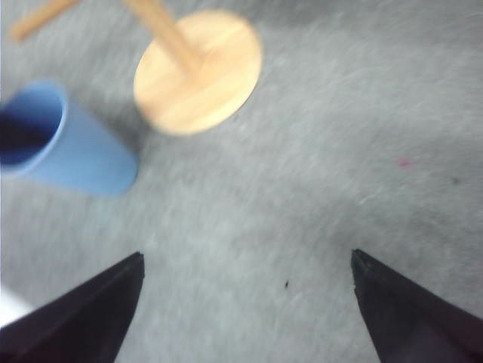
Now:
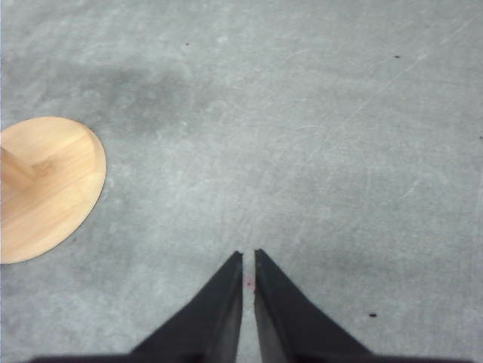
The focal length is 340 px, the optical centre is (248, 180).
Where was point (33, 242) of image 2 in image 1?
[203, 117]
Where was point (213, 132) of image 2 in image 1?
[370, 23]
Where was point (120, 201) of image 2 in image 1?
[276, 87]
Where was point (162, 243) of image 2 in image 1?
[315, 124]
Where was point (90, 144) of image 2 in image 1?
[249, 34]
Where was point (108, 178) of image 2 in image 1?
[264, 67]
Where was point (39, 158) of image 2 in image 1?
[205, 47]
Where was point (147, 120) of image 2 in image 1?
[300, 12]
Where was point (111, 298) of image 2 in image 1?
[269, 166]
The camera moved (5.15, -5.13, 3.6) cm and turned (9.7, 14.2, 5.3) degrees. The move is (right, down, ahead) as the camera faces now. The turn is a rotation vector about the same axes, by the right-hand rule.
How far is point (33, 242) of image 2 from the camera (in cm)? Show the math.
In image 1: (203, 117)
Lens distortion: small
Without the rotation = (203, 117) rotated by (-9.7, -14.2, -5.3) degrees = (111, 182)
Parallax in x = 111 - 33 = 78 px
Pixels from centre = 111 - 248 = -137 px
Depth = (focal length * move right - pixels from centre * move ahead) / parallax = (340 * 5.15 - (-137) * 3.6) / 78 = (1751 - (-493.2)) / 78 = 2244.2 / 78 = 28.8 cm
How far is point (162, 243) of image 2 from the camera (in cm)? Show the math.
In image 1: (315, 124)
Lens distortion: small
Without the rotation = (315, 124) rotated by (-9.7, -14.2, -5.3) degrees = (227, 181)
Parallax in x = 227 - 162 = 65 px
Pixels from centre = 227 - 248 = -21 px
Depth = (focal length * move right - pixels from centre * move ahead) / parallax = (340 * 5.15 - (-21) * 3.6) / 65 = (1751 - (-75.6)) / 65 = 1826.6 / 65 = 28.1 cm
